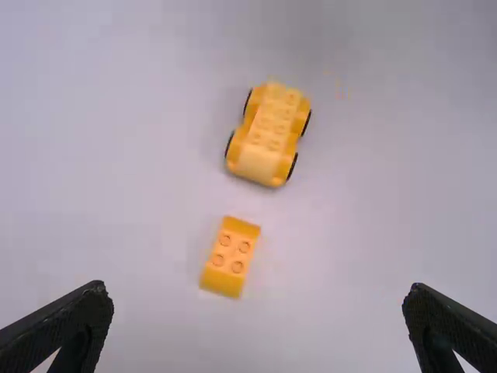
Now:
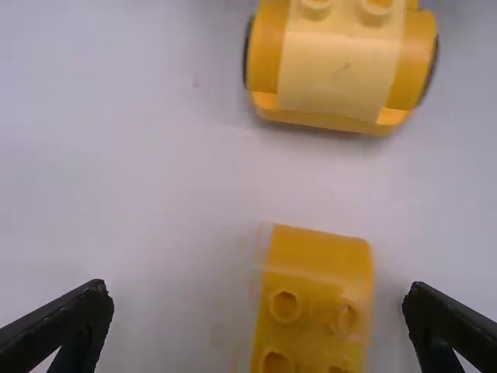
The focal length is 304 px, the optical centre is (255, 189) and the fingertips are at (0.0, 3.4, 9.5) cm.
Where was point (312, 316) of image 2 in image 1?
[234, 244]
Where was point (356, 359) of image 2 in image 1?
[247, 259]
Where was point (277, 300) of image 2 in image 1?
[223, 238]
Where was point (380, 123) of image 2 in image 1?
[272, 182]
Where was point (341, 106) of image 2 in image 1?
[258, 173]
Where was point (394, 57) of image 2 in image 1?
[278, 160]
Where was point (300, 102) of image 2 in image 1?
[245, 168]
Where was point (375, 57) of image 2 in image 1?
[271, 160]
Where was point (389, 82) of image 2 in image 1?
[275, 168]
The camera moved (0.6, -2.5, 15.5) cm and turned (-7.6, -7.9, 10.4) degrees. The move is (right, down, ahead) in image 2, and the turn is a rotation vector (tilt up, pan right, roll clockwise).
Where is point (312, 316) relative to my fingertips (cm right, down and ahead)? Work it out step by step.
Match in image 1: (234, 244)
Lens distortion: small
Without the rotation = (234, 244) rotated by (7.6, 7.9, -10.4) degrees = (282, 202)
Shift in y = 202 - 316 = -114 px
Pixels from centre = 202 - 189 = 13 px
Depth = (focal length * move down - pixels from centre * move ahead) / shift = (304 * (-2.5) - 13 * 15.5) / (-114) = (-760 - 201.5) / (-114) = -961.5 / (-114) = 8.4 cm
Right of the camera = (x - centre x) * depth / focal length = (312 - 255) * 8.4 / 304 = 1.6 cm
Down from the camera = (y - centre y) * depth / focal length = (316 - 189) * 8.4 / 304 = 3.5 cm
From the fingertips = (right, down, depth) - fingertips = (1.6, 3.5, 8.4) - (0.0, 3.4, 9.5) = (1.6, 0.1, -1.1) cm
Between the fingers? yes
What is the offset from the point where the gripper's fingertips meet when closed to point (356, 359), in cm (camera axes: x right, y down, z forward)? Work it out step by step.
Match in image 1: (247, 259)
Lens distortion: small
Without the rotation = (247, 259) rotated by (7.6, 7.9, -10.4) degrees = (298, 215)
Shift in y = 215 - 359 = -144 px
Pixels from centre = 215 - 189 = 26 px
Depth = (focal length * move down - pixels from centre * move ahead) / shift = (304 * (-2.5) - 26 * 15.5) / (-144) = (-760 - 403) / (-144) = -1163 / (-144) = 8.1 cm
Right of the camera = (x - centre x) * depth / focal length = (356 - 255) * 8.1 / 304 = 2.7 cm
Down from the camera = (y - centre y) * depth / focal length = (359 - 189) * 8.1 / 304 = 4.5 cm
From the fingertips = (right, down, depth) - fingertips = (2.7, 4.5, 8.1) - (0.0, 3.4, 9.5) = (2.7, 1.1, -1.4) cm
Between the fingers? maybe
